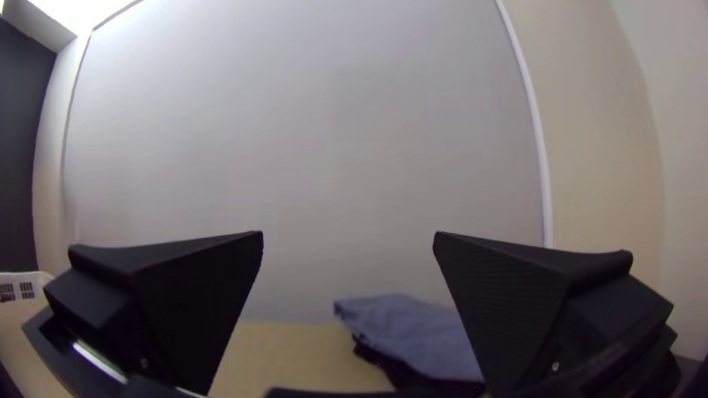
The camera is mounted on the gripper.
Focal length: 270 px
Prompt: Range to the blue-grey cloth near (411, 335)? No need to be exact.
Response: The camera is 37cm from the blue-grey cloth near (411, 335).

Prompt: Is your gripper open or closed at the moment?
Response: It is open, with a clear gap between the two fingers.

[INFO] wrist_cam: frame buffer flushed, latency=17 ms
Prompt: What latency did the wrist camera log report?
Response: 17 ms

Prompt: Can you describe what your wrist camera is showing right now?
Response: Two black gripper fingers reach in from the left and right, with a tan surface below them. A piece of blue-grey fabric with something dark under it lies on that surface, near the right finger. A large, plain pale panel fills most of the background.

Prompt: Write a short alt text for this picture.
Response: A robot's black gripper fingers in front of a pale panel, with bluish fabric on a tan surface below.

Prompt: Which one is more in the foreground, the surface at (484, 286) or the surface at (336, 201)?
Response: That would be the surface at (484, 286).

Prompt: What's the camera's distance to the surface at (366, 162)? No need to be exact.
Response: The camera is 65cm from the surface at (366, 162).

